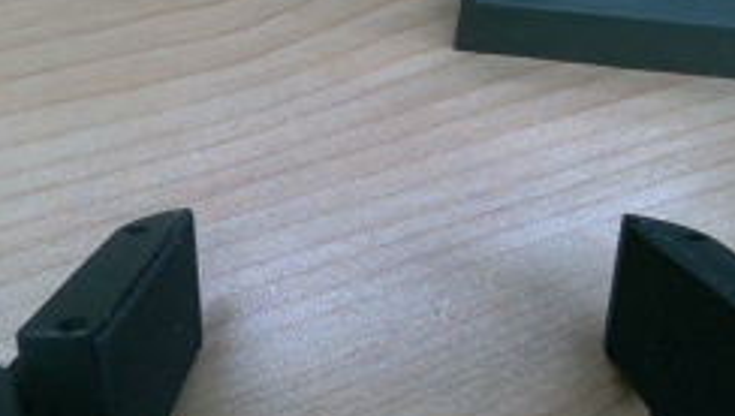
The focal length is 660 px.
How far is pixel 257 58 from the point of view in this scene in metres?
0.14

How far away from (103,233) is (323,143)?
4.4cm

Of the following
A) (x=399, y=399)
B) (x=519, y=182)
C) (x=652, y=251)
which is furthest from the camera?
(x=519, y=182)

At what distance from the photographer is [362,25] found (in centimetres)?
14.3

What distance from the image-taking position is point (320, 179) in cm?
12.3

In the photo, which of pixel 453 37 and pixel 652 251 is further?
pixel 453 37

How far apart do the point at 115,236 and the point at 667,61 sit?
113 mm

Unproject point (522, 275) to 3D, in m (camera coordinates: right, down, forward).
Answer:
(0.027, 0.012, 0.115)

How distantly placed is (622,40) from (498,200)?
0.143ft

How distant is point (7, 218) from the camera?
11.6cm

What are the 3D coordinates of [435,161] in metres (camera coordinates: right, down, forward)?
(0.013, -0.009, 0.126)

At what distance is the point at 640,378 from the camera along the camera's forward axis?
0.296 ft

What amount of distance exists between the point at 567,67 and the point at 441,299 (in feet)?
0.20

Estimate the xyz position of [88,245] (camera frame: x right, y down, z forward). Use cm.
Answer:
(-4.9, 0.7, 11.4)

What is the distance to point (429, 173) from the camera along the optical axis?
124 mm

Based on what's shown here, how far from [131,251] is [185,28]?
0.07 m

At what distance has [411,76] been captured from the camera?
0.446 feet

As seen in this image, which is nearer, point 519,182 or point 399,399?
point 399,399

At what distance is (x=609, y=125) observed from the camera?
0.13m

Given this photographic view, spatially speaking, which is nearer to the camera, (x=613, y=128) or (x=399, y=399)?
(x=399, y=399)

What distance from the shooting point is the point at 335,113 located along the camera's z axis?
0.428 feet

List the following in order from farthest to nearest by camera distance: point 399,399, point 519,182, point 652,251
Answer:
point 519,182
point 399,399
point 652,251

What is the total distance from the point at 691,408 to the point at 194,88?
10.3cm
